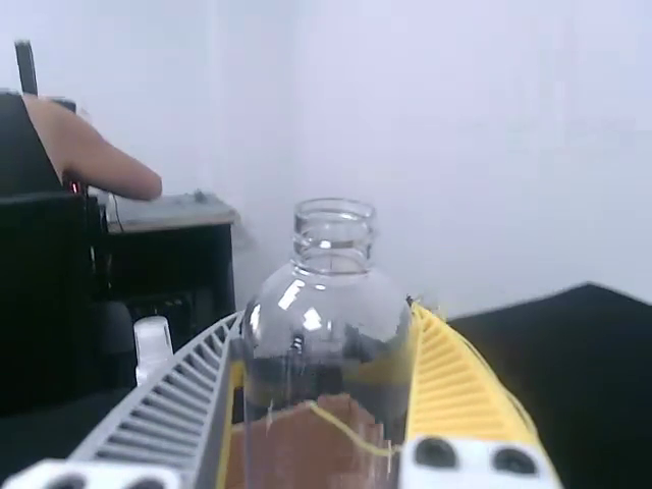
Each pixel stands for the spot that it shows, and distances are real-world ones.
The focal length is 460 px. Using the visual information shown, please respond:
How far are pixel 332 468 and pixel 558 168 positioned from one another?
0.745 metres

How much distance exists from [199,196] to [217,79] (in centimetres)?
46.8

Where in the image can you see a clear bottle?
(328,295)

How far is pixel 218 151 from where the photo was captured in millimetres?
1895

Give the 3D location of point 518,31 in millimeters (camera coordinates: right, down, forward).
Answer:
(336, -342, 765)

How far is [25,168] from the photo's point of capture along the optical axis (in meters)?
0.708

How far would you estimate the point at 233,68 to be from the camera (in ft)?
5.590

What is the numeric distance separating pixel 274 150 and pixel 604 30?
1.052 m

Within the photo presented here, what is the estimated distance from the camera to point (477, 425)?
0.085m

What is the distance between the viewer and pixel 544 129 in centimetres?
74.5

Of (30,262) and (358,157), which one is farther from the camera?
(358,157)

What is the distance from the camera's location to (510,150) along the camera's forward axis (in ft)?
2.633

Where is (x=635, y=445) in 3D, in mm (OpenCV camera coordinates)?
(289, 187, 414)

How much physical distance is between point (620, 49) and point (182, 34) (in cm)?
151.3

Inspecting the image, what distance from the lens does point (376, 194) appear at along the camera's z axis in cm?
113.7

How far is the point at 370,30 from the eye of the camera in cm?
108.2

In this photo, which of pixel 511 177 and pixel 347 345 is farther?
pixel 511 177
